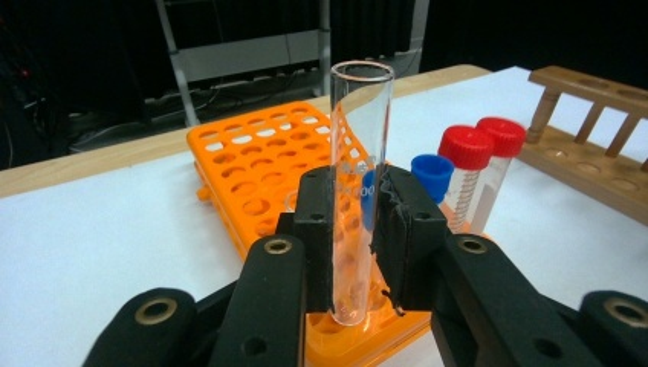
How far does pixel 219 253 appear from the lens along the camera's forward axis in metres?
0.25

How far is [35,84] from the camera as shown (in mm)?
1512

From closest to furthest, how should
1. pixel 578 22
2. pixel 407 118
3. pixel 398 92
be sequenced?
pixel 407 118 → pixel 398 92 → pixel 578 22

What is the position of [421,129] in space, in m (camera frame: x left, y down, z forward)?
(-0.115, -0.065, 0.394)

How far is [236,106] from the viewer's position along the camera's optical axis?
188.9cm

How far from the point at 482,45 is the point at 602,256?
1209 mm

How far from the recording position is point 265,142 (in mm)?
280

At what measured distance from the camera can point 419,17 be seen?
2.45 meters

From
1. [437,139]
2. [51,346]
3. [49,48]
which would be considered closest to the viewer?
[51,346]

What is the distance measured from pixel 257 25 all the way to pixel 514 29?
1.31 metres

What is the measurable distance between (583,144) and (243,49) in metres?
1.55

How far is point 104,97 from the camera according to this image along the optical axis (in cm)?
151.2

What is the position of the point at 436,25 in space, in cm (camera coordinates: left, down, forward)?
(-47.4, -67.0, 139.2)

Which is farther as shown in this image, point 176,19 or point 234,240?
point 176,19

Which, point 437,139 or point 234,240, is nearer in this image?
point 234,240

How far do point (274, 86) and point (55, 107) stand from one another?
3.730 ft

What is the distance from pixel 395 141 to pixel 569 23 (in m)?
0.94

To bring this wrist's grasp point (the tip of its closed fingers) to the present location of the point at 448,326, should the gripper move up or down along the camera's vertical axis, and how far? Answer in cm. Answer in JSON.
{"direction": "down", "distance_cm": 1.9}

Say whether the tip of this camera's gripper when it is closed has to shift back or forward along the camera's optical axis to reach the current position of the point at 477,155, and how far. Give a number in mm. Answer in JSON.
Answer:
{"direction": "forward", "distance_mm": 18}

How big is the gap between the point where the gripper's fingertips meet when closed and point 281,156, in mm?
162

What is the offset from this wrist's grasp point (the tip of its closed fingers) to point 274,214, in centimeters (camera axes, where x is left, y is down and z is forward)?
(4.1, 1.2, 9.5)

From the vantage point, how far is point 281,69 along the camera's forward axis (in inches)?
85.96

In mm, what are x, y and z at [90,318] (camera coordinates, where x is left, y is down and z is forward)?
(146, 84, 206)

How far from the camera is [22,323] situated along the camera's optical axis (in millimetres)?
204

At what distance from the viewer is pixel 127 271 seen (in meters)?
0.23

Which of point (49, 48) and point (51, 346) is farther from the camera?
point (49, 48)

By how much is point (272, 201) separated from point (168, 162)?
18.1cm
